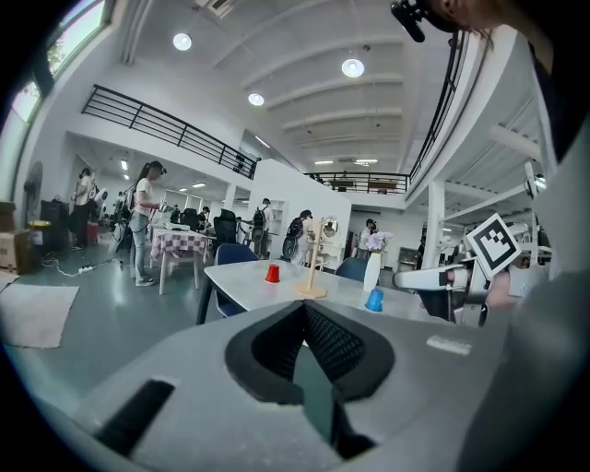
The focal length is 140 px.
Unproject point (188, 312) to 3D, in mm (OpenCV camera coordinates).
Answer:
(-1198, 869, 1142)

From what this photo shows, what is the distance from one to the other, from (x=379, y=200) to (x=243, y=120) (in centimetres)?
604.4

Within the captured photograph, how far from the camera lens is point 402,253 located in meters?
4.810

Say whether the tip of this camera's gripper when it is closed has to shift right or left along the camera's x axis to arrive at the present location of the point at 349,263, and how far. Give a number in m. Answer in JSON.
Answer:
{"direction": "right", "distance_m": 0.520}

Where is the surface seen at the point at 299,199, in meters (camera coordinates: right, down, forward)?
(-0.008, -1.007, 4.256)

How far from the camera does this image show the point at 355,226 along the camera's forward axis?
18.091ft

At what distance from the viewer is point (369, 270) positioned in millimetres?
680

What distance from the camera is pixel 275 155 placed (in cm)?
697.5

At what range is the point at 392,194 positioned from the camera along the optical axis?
429.3 centimetres

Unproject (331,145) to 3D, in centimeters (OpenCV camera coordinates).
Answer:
(171.1, -465.2, 665.4)

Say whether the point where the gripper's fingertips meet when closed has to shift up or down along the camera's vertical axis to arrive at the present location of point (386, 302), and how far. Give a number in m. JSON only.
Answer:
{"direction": "down", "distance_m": 0.277}

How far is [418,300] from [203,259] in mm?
2171

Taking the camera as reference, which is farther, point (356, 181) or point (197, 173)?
point (356, 181)

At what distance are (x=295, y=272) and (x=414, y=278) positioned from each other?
0.757 m

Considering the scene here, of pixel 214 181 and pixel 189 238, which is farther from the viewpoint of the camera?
pixel 214 181

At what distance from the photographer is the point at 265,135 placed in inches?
219.41

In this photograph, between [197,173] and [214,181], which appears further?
[214,181]

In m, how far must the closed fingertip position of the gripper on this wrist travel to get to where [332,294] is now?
0.559

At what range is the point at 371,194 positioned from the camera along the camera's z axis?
15.048 feet

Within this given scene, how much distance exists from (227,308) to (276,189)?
14.292ft

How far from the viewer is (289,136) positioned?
6648 mm

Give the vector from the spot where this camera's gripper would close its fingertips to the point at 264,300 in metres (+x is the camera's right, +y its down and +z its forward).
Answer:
(-0.134, 0.191, 0.350)

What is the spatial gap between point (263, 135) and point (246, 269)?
6.672m

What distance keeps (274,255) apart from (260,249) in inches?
21.06

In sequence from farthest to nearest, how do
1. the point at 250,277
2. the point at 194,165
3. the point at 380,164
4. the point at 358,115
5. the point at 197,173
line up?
the point at 380,164
the point at 358,115
the point at 197,173
the point at 194,165
the point at 250,277

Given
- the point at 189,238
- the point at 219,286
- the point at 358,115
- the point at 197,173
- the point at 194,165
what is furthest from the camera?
the point at 358,115

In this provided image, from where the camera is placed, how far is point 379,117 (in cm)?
417.9
